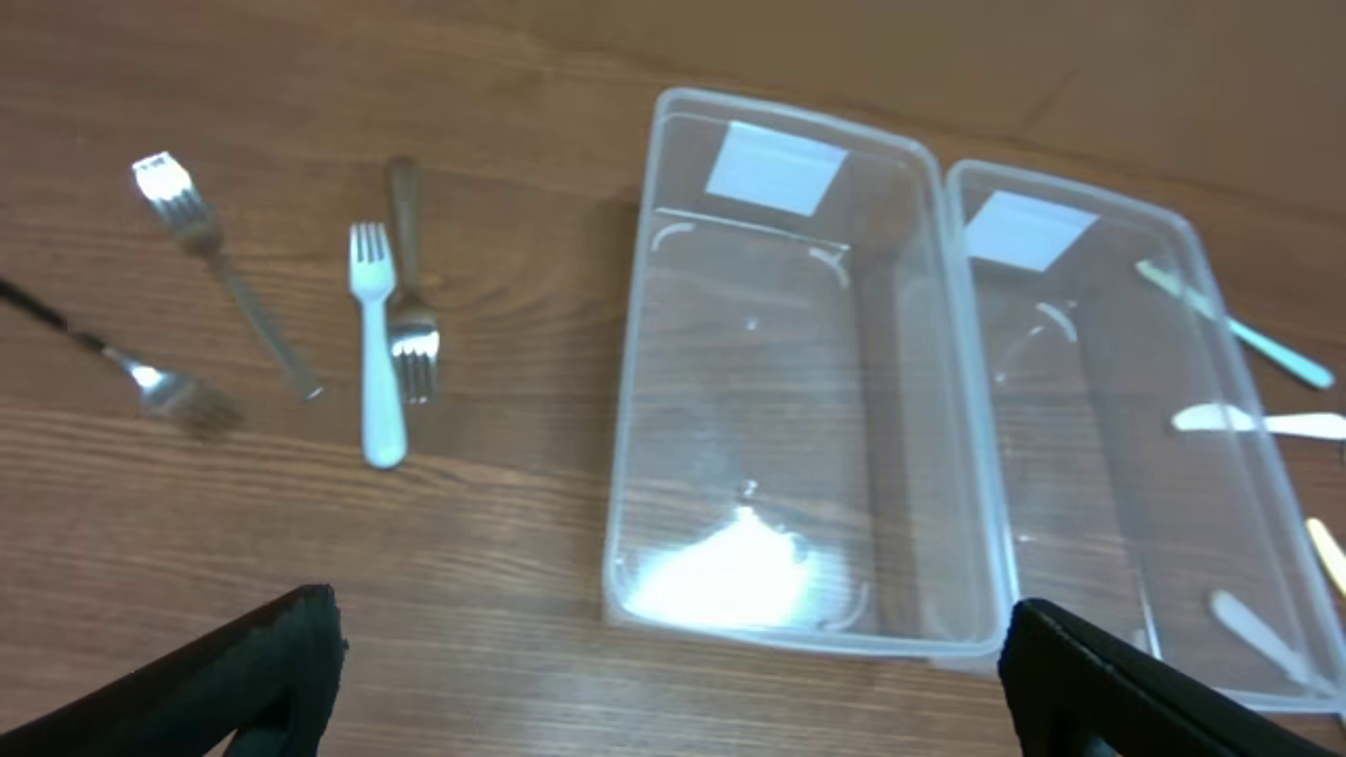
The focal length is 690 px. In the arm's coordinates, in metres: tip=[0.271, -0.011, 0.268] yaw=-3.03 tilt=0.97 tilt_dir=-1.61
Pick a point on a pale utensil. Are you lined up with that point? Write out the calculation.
Pale utensil: at (179, 398)
Spot straight below the gripper: (545, 709)
Offset right in the image ≈ -0.209 m
Offset up in the image ≈ 0.146 m
Image right, in the arm's axes = (cos(yaw), sin(yaw)) = (cos(-3.03), sin(-3.03)) = (-0.994, -0.111)
Image up, in the arm's axes = (-sin(yaw), cos(yaw)) = (0.111, -0.994)
Move = offset right * image right + offset up * image up = -0.209 * (-0.994, -0.111) + 0.146 * (0.111, -0.994) = (0.224, -0.122) m
New position = tip + move = (0.271, -0.011) + (0.224, -0.122) = (0.495, -0.133) m
Distance to move = sqrt(0.224^2 + (-0.122)^2) = 0.255 m
Lined up (within 0.02 m)? 0.255 >= 0.02, so no
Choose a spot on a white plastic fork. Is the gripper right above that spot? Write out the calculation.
White plastic fork: at (371, 253)
Spot straight below the gripper: (545, 709)
Offset right in the image ≈ -0.133 m
Offset up in the image ≈ 0.254 m
Image right, in the arm's axes = (cos(yaw), sin(yaw)) = (cos(-3.03), sin(-3.03)) = (-0.994, -0.111)
Image up, in the arm's axes = (-sin(yaw), cos(yaw)) = (0.111, -0.994)
Move = offset right * image right + offset up * image up = -0.133 * (-0.994, -0.111) + 0.254 * (0.111, -0.994) = (0.160, -0.238) m
New position = tip + move = (0.271, -0.011) + (0.160, -0.238) = (0.431, -0.249) m
Distance to move = sqrt(0.160^2 + (-0.238)^2) = 0.287 m
Lined up (within 0.02 m)? 0.287 >= 0.02, so no
